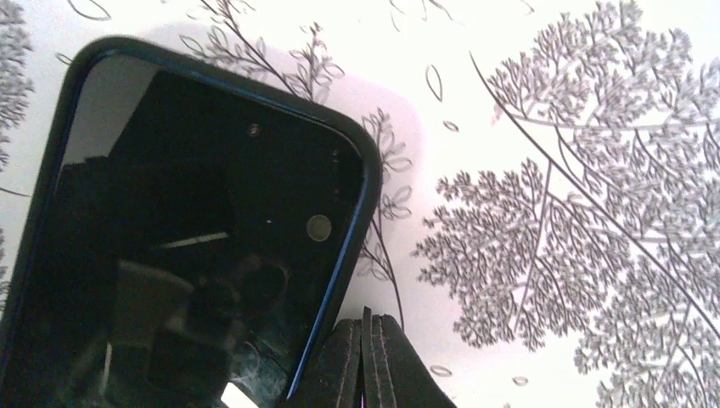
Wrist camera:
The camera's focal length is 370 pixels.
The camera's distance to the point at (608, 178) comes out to 9.0cm.
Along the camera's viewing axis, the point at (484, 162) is 9.1cm out.
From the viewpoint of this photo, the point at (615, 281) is 9.4cm away.
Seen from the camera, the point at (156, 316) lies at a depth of 9.0cm.
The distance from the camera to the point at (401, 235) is 9.4cm.
